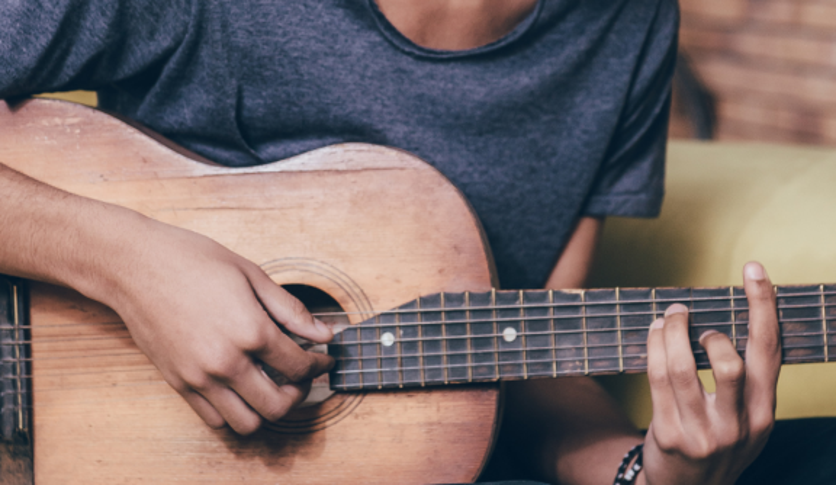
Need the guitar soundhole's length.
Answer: 8.8 cm
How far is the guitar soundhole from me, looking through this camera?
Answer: 64.5 cm
